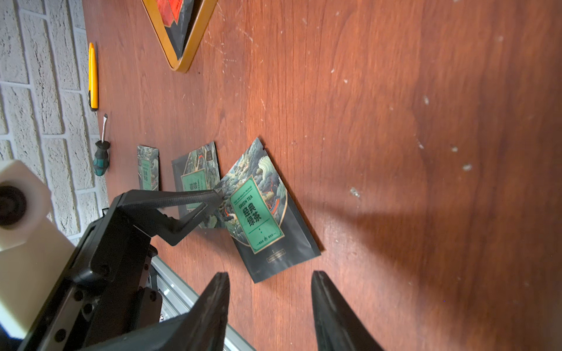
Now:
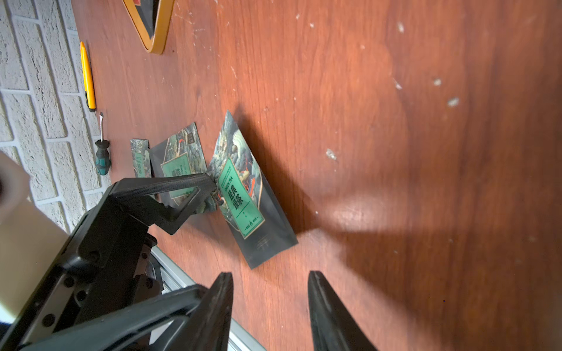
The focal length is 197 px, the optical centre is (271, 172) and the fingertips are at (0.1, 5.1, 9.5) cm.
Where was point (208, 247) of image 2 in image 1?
[217, 260]
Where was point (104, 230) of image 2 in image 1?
[113, 243]
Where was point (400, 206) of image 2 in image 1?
[416, 247]
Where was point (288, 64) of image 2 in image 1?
[319, 109]
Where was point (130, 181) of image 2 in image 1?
[138, 193]
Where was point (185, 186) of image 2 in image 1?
[193, 201]
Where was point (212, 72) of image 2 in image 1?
[239, 100]
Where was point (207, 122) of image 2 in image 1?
[229, 143]
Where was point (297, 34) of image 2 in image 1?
[330, 85]
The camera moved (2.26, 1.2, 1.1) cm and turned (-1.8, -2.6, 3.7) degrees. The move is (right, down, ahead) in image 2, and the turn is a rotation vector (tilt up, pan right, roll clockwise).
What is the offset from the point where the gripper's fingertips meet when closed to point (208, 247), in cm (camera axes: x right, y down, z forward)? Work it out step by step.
Match in image 1: (217, 260)
Lens distortion: small
Without the rotation = (217, 260) rotated by (1.8, 2.6, -3.7) degrees = (233, 255)
Shift in x = 233 − 208 = 25 px
Pixels from centre = 233 − 271 = -38 px
Depth = (focal length × move right − pixels from centre × move ahead) / shift = (197 × 2.26 − (-38) × 1.1) / 25 = (445.22 − (-41.8)) / 25 = 487.02 / 25 = 19.5 cm
Right of the camera ≈ -6.2 cm
Down from the camera ≈ 7.0 cm
From the fingertips = (right, down, depth) − fingertips = (-6.2, 7.0, 19.5) − (0.1, 5.1, 9.5) = (-6.3, 1.9, 10.0) cm
Would the fingertips close on that exact spot? no
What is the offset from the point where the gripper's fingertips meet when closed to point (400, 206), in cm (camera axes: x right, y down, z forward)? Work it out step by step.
Match in image 1: (416, 247)
Lens distortion: small
Without the rotation = (416, 247) rotated by (1.8, 2.6, -3.7) degrees = (433, 233)
Shift in x = 433 − 400 = 33 px
Pixels from centre = 433 − 271 = 162 px
Depth = (focal length × move right − pixels from centre × move ahead) / shift = (197 × 2.26 − 162 × 1.1) / 33 = (445.22 − 178.2) / 33 = 267.02 / 33 = 8.1 cm
Right of the camera = (x − centre x) × depth / focal length = (400 − 271) × 8.1 / 197 = 5.3 cm
Down from the camera = (y − centre y) × depth / focal length = (206 − 172) × 8.1 / 197 = 1.4 cm
From the fingertips = (right, down, depth) − fingertips = (5.3, 1.4, 8.1) − (0.1, 5.1, 9.5) = (5.2, -3.7, -1.4) cm
Would the fingertips close on that exact spot? no
